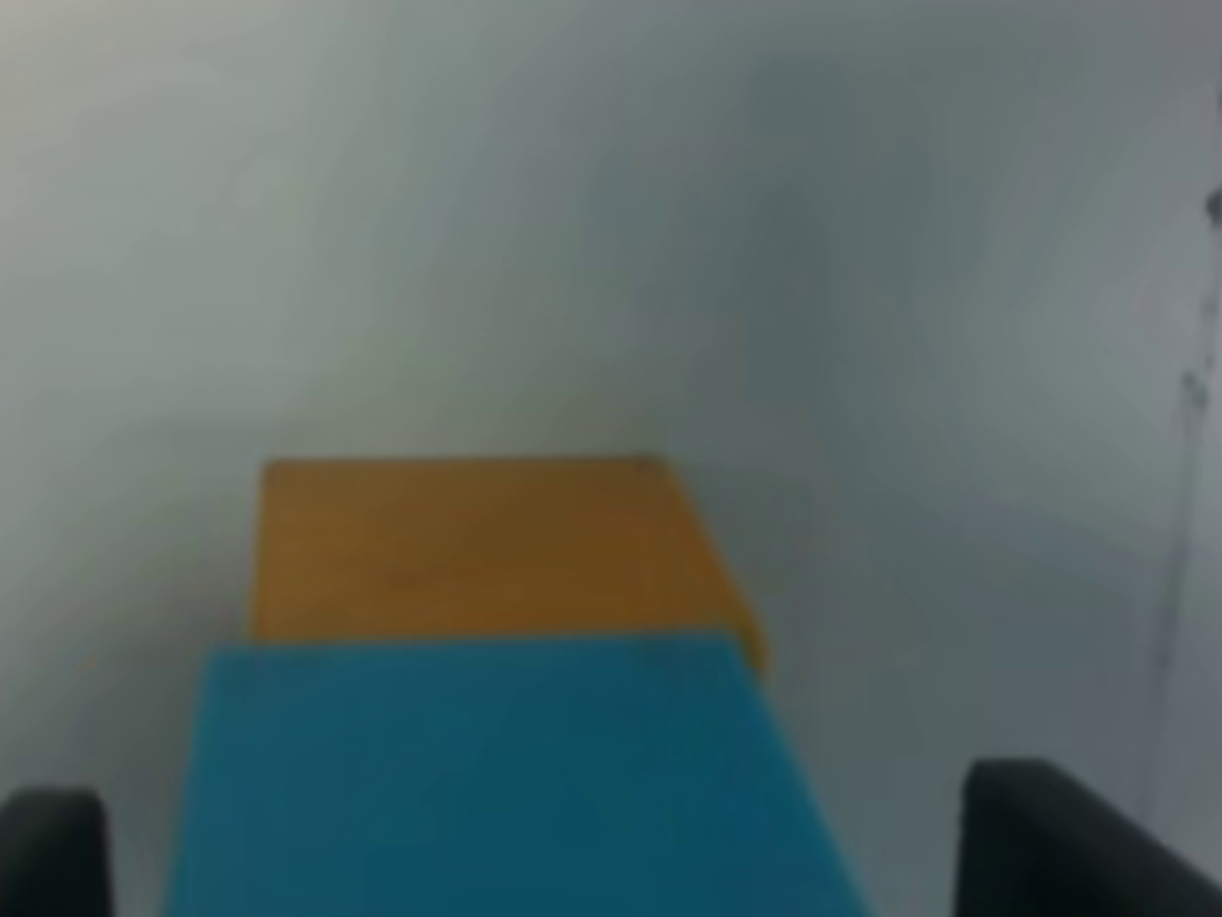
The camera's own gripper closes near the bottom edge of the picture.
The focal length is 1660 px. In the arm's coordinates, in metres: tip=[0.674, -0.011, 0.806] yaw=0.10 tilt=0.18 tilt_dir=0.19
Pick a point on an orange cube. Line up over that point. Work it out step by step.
Orange cube: pixel (494, 544)
Spot straight below the gripper: (510, 885)
Gap right in the image ~ 0.008 m
Gap up in the image ~ 0.007 m
Image right, in the arm's axes = (cos(yaw), sin(yaw)) = (cos(0.10), sin(0.10)) = (0.995, 0.100)
Image up, in the arm's axes = (-sin(yaw), cos(yaw)) = (-0.100, 0.995)
Move = gap right * image right + gap up * image up = 0.008 * (0.995, 0.100) + 0.007 * (-0.100, 0.995) = (0.007, 0.008) m
Goal = tip + move = (0.674, -0.011) + (0.007, 0.008) = (0.681, -0.003) m
Distance to move = sqrt(0.007**2 + 0.008**2) = 0.011 m
Lined up already (within 0.02 m)? 0.011 < 0.02, so yes
